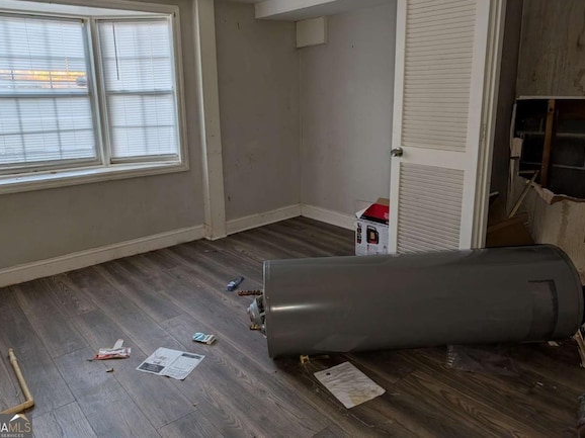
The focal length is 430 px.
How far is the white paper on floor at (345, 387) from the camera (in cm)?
206.1
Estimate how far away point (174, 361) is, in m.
2.270
